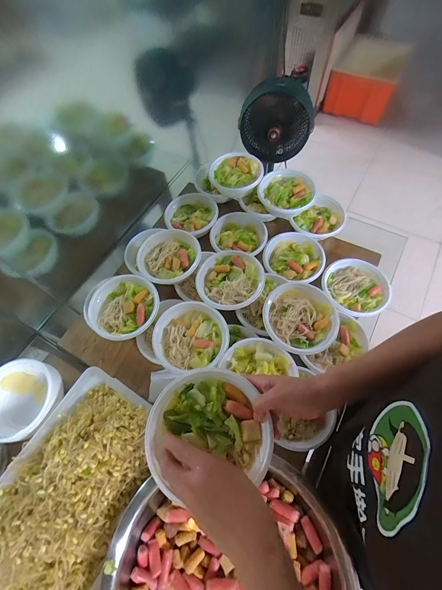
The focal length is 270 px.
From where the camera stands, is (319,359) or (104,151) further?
(104,151)

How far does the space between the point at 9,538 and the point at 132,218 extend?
833mm

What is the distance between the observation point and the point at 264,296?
693mm

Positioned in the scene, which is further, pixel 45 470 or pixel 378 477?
pixel 45 470

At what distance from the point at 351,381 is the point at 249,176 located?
24.79 inches

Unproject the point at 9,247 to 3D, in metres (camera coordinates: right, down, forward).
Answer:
(-0.606, -0.136, 0.759)

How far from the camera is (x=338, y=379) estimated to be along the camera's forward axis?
34.3 centimetres

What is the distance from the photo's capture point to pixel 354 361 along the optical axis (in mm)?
351

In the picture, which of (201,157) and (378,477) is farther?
(201,157)

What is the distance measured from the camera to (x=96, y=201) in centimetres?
87.2

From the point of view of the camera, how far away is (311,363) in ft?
1.974

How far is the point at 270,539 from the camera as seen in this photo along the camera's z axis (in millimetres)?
246

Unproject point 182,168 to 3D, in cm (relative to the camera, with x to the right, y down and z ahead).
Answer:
(-13.9, -45.7, 96.0)

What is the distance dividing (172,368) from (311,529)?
0.375m

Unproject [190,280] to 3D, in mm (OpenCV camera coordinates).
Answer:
(-82, -38, 712)

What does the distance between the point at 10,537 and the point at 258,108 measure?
3.682 ft

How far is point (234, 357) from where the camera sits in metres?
0.570

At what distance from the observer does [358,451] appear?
1.024 feet

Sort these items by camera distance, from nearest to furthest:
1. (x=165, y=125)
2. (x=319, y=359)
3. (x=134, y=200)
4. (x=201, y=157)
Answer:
(x=319, y=359) < (x=134, y=200) < (x=165, y=125) < (x=201, y=157)

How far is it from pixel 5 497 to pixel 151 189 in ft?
2.866

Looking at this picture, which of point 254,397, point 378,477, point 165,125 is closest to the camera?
point 378,477

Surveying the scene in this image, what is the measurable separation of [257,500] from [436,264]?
1.811m

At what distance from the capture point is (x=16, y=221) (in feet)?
2.478
